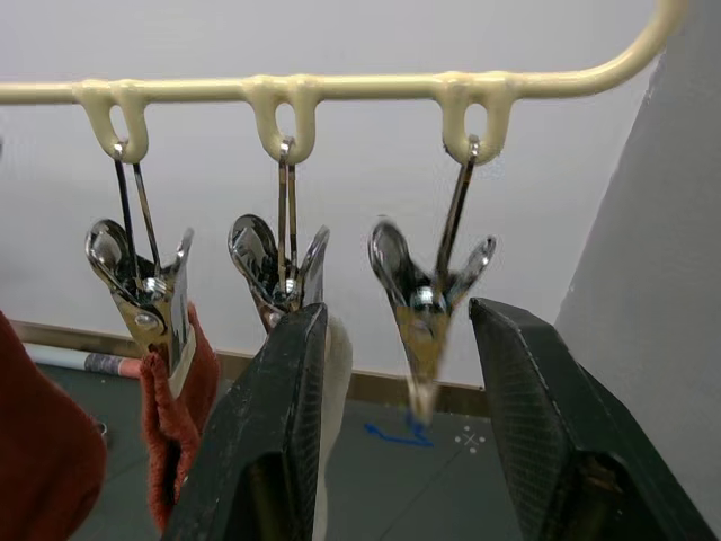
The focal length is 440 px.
How far away from the viewer does the spot at pixel (581, 433) sit, in mm?

62

How far away from the viewer does the spot at pixel (162, 335) sit, in mm?

139

How far away from the viewer does the spot at pixel (613, 312) sit, in mm?

737

How far away from the viewer does the spot at pixel (650, 313) sit, in mm?

660

How far away from the viewer does the spot at pixel (646, 153) sit, in mm?

667

